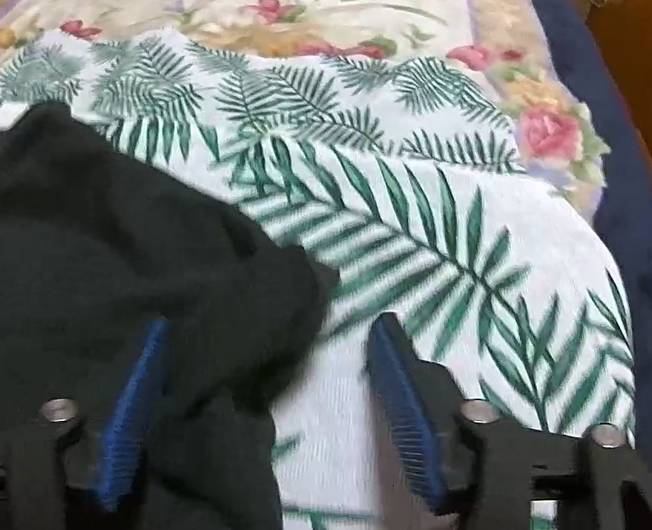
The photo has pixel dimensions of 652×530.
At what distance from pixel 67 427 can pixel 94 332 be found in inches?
2.28

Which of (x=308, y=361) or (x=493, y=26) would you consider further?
(x=493, y=26)

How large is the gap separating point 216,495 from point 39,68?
0.740 meters

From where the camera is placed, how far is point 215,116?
52.9cm

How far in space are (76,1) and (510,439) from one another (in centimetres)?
104.2

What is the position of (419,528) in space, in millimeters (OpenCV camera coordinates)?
(27, 71, 107)

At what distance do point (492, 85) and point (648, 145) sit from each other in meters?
0.915

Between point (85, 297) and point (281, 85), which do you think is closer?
point (85, 297)

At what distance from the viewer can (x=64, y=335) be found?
0.385 feet

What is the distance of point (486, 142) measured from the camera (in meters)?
0.458

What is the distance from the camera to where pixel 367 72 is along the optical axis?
596 mm

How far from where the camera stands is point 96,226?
137 mm

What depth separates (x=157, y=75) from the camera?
1.825 ft

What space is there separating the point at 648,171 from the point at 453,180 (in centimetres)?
63.4

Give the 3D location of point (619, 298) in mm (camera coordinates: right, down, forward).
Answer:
(109, 16, 144)

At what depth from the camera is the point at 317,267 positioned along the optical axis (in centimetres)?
14.4

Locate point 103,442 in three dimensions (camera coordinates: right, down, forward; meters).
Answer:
(-0.037, 0.032, 0.068)

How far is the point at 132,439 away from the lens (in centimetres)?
7.8

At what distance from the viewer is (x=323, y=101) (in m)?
0.558

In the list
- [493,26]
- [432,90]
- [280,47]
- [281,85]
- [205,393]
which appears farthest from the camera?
[493,26]

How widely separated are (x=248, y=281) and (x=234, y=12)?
745 millimetres

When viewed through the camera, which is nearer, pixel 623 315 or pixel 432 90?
pixel 623 315

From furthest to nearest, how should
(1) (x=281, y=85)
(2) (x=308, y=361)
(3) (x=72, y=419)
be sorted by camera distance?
(1) (x=281, y=85) > (2) (x=308, y=361) > (3) (x=72, y=419)
